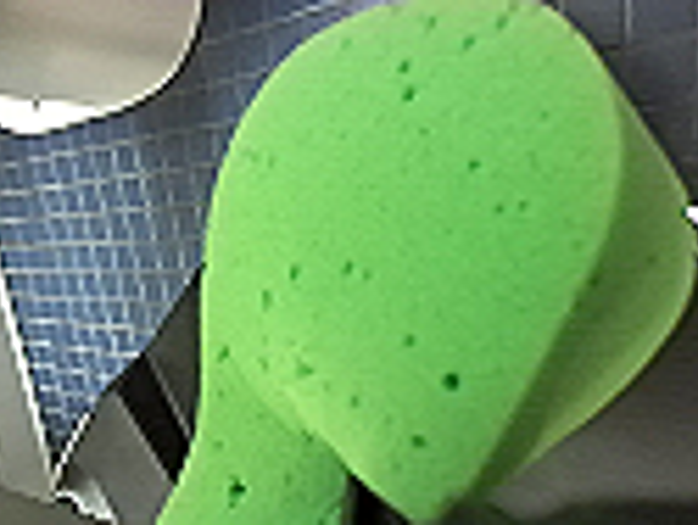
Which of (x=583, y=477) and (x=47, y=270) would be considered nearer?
(x=583, y=477)

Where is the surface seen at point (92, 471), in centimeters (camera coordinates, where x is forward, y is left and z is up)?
(48.2, 26.6, -21.8)

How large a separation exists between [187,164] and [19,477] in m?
0.858

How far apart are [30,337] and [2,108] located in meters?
0.470

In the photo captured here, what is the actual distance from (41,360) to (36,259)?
9.09 inches

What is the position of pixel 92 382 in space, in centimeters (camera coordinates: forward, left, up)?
(92.5, 50.9, -23.8)

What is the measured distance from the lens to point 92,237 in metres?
0.815

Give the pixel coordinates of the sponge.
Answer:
[416, 254]

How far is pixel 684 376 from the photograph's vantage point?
226 millimetres

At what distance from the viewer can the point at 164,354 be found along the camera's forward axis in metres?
0.462

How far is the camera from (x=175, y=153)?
0.687m

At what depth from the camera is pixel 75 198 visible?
2.659 ft

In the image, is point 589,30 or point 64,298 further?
point 64,298

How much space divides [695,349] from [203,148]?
1.957 ft

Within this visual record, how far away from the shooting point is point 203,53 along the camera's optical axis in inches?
24.57

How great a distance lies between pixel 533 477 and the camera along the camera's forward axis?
0.879ft

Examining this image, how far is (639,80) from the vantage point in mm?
462

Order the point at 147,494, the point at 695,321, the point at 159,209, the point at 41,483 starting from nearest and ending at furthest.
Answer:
the point at 695,321, the point at 147,494, the point at 159,209, the point at 41,483
